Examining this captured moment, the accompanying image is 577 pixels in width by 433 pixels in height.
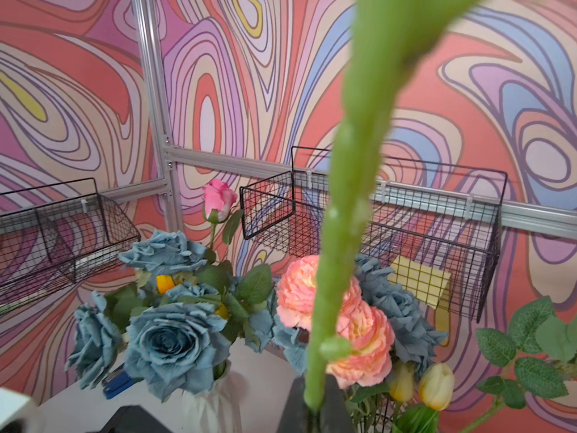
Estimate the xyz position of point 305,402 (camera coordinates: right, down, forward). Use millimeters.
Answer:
(5, 46, 80)

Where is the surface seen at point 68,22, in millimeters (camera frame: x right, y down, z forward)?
(-439, -366, 658)

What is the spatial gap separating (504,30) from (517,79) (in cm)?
6.5

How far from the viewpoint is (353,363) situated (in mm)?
243

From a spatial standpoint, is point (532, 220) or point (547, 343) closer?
point (547, 343)

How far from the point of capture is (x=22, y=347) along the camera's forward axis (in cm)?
69.9

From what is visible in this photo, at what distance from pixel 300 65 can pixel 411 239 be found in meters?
0.381

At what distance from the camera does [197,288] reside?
0.366 metres

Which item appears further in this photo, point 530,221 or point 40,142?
point 40,142

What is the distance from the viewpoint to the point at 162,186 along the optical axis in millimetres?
873

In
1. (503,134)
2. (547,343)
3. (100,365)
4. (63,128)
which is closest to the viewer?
(547,343)

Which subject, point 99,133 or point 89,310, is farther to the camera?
point 99,133

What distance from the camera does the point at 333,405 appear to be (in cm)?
7.7

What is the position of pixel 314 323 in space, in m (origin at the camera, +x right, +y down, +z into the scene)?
(0.007, 0.025, 0.073)

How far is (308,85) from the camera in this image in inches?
23.35

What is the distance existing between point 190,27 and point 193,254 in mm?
569

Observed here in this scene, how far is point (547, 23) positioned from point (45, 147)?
89.0 cm

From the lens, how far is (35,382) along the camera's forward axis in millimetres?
728

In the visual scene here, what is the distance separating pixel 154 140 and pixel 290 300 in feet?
2.413

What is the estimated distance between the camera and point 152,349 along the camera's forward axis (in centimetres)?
30.3

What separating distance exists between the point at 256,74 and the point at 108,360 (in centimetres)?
54.6

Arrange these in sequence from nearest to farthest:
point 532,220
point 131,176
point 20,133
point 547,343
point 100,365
point 547,343 → point 100,365 → point 532,220 → point 20,133 → point 131,176

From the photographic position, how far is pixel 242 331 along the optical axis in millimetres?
399
